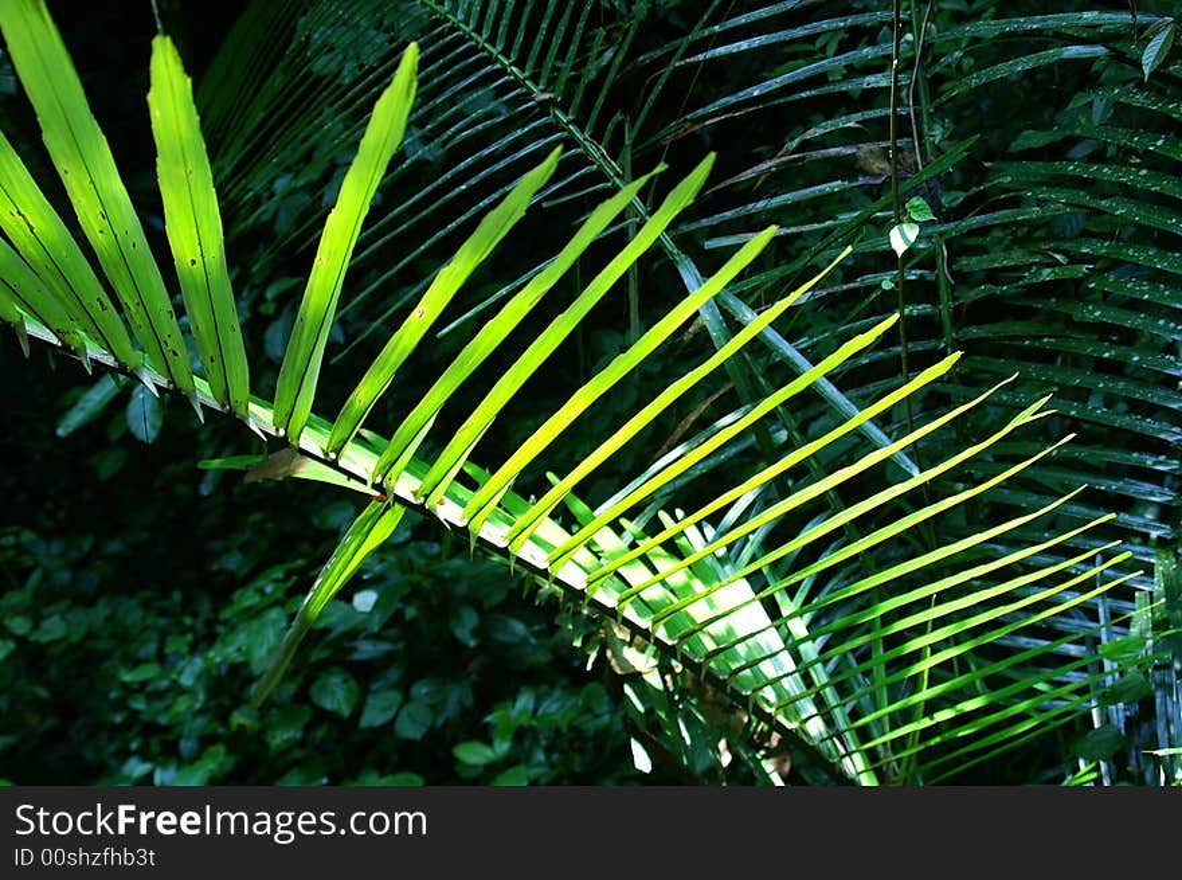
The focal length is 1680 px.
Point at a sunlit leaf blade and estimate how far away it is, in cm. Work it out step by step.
Location: (340, 251)
Edges: (281, 429), (413, 45)
Size in the image = √((413 - 281)² + (429 - 45)²) = 406 px
Actual size ≈ 37.0 cm
Distance = focal length · actual size / size in the image = 1680 · 37.0 / 406 = 153.1 cm
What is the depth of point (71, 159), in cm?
147.3
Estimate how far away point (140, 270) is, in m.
1.60
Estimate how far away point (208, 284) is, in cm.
158.0
